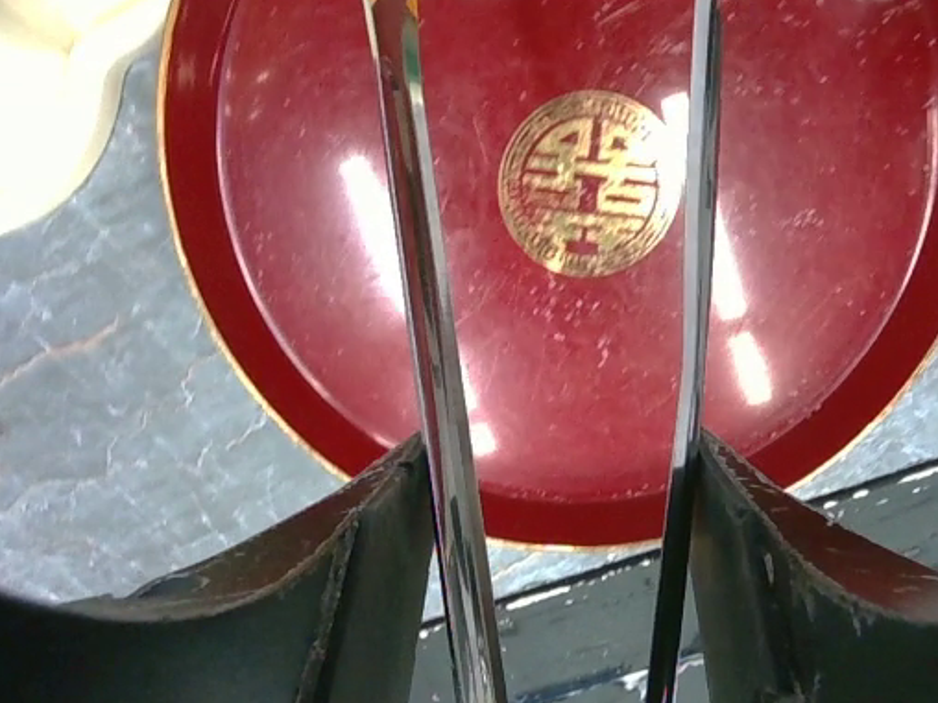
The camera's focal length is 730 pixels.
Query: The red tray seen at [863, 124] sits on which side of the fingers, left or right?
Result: right
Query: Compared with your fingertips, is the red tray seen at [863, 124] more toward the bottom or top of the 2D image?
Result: top
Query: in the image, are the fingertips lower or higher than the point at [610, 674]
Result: higher
